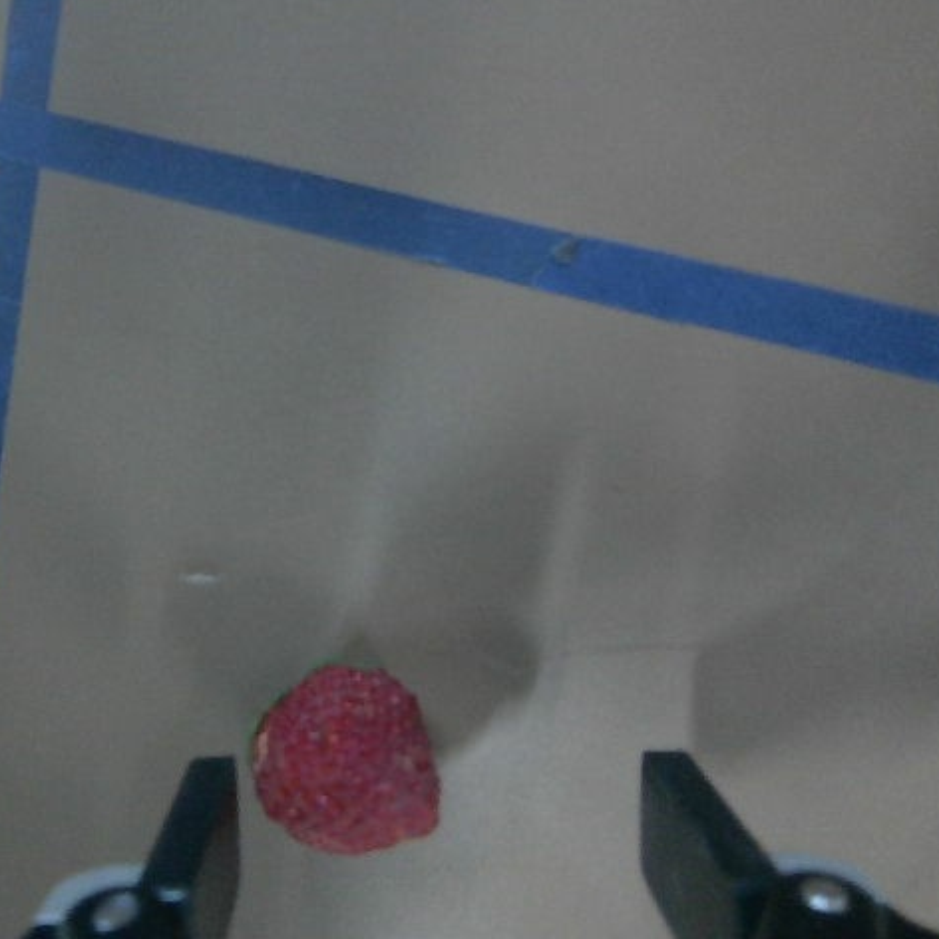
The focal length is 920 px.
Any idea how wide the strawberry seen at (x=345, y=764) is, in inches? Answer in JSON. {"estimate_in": 1.2}
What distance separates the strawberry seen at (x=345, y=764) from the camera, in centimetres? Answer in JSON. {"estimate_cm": 15.5}
